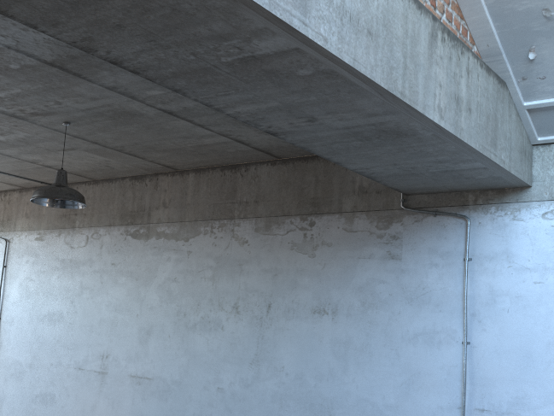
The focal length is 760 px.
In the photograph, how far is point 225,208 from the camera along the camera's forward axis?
8.08 m

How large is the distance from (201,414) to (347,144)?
3.78 metres

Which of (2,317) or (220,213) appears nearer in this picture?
(220,213)

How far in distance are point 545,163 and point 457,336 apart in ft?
5.19

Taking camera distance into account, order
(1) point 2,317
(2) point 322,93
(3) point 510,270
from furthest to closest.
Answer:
(1) point 2,317 → (3) point 510,270 → (2) point 322,93

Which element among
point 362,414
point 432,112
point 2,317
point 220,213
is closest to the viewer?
point 432,112

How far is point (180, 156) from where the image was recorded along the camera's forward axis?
7914 mm

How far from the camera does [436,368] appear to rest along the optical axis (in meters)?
6.46

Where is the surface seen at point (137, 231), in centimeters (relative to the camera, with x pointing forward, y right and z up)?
(877, -164, -27)

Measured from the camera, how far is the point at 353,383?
22.5 feet

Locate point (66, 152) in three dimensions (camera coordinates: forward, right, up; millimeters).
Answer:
(7996, -2250, 593)

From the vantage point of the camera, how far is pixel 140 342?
8.43 m

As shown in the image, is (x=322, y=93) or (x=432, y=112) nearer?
(x=322, y=93)

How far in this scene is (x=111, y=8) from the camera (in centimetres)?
330

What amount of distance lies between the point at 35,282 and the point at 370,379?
4940mm

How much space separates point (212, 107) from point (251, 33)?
1167 millimetres

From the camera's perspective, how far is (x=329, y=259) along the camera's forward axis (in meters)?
7.24

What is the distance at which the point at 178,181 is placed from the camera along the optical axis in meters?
8.53

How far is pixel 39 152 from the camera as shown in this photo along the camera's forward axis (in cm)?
806

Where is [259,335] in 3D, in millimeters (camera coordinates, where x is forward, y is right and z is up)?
(7532, -172, -1272)

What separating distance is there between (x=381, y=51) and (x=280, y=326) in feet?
12.7

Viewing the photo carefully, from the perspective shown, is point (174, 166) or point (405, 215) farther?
point (174, 166)

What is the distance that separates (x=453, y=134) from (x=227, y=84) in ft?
5.24
